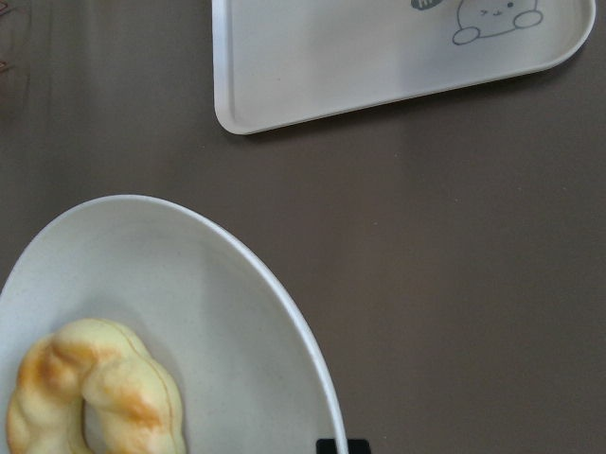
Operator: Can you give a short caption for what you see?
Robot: Toy donut in a white dish near a cartoon tray
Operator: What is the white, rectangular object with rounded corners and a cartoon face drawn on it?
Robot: It looks like a white tray.
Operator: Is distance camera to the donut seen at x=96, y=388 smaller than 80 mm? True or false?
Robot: False
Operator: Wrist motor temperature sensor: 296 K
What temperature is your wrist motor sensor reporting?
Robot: My wrist motor temperature sensor reads 296 K.
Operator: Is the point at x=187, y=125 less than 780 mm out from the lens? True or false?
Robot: True
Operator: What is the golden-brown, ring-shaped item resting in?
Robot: A round white bowl or plate
